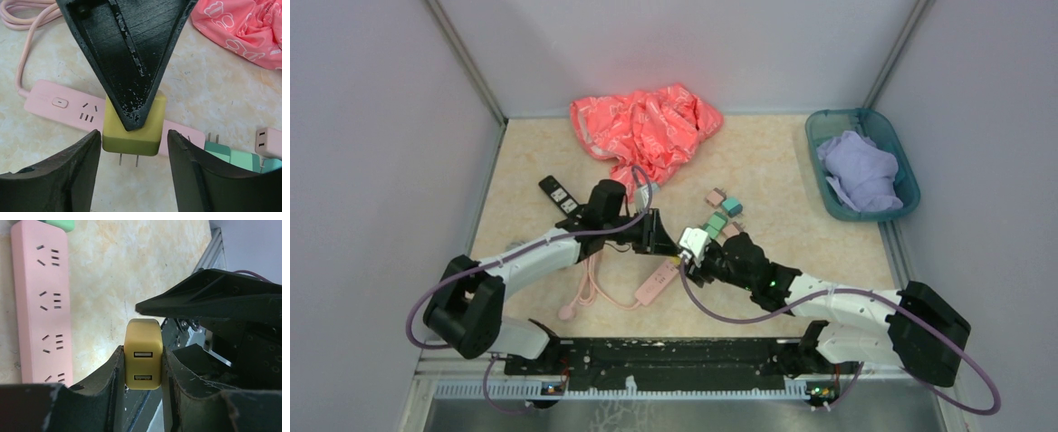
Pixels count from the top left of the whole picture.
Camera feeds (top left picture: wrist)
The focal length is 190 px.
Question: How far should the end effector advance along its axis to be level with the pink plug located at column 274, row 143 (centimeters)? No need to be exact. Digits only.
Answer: 6

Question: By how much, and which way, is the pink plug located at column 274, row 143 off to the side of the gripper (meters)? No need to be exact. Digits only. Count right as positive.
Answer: +0.20

